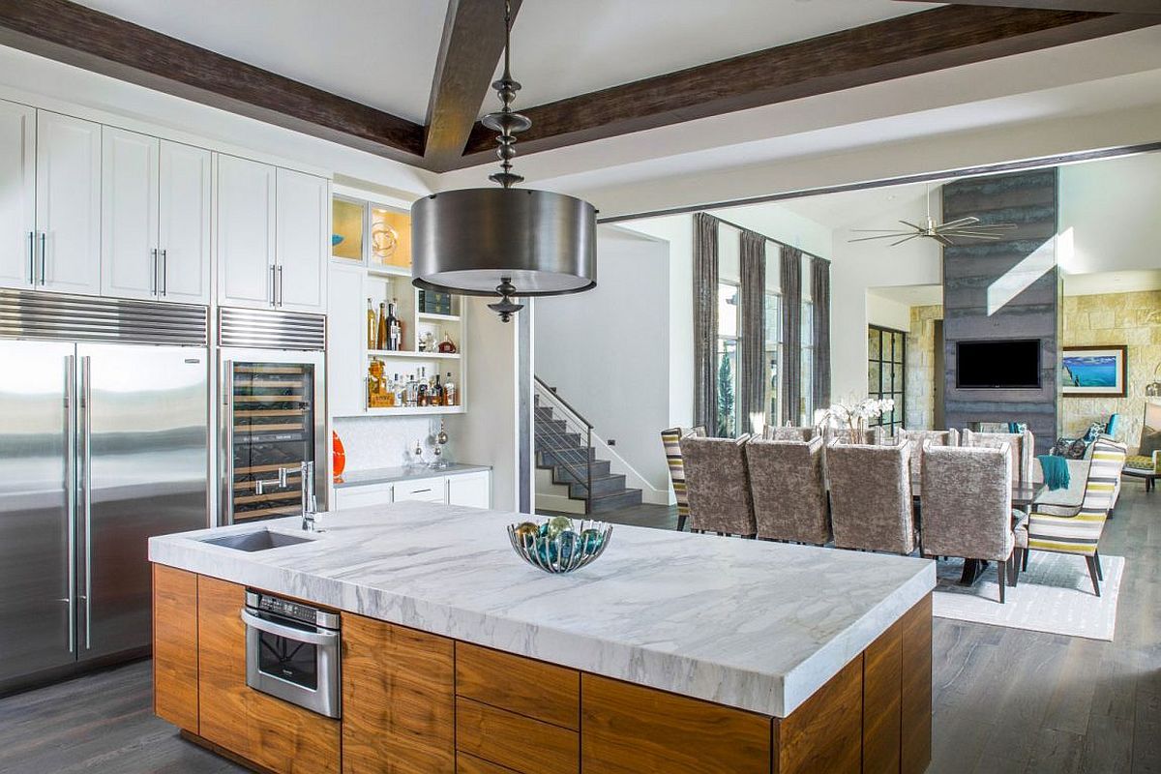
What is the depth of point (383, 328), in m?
5.393
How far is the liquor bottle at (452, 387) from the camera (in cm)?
599.6
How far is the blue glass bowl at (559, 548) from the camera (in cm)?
228.7
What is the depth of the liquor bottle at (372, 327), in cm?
534.0
